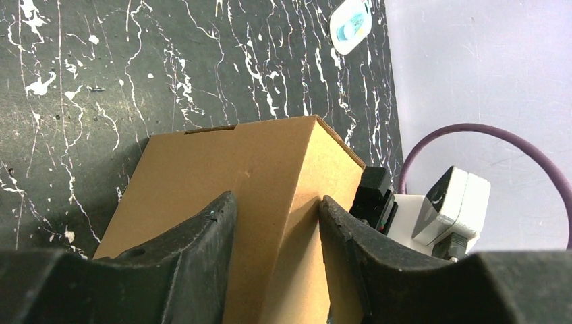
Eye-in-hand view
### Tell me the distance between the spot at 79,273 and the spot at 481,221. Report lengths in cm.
18.7

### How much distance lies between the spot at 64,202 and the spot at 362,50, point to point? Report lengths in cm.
52.7

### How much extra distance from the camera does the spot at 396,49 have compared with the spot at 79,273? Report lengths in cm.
62.2

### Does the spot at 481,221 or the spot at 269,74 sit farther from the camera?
spot at 269,74

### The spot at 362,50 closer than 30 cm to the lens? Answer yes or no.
no

